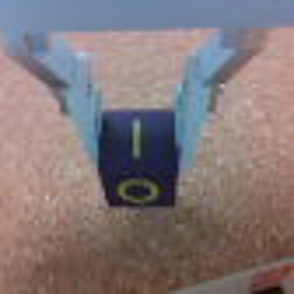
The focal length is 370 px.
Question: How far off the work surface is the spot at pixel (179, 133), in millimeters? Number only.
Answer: 70

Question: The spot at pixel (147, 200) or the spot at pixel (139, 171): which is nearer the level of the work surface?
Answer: spot at pixel (147, 200)

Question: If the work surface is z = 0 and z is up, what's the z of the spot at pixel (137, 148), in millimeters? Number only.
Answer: 67

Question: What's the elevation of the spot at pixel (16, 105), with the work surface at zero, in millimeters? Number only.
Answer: 0

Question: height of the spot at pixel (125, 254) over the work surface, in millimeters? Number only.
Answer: 0

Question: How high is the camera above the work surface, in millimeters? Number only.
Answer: 204

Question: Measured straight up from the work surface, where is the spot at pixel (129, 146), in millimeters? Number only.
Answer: 68

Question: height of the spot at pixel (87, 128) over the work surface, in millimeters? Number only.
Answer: 84

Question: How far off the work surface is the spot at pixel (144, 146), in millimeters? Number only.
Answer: 67

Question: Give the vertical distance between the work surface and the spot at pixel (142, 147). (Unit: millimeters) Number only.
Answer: 67

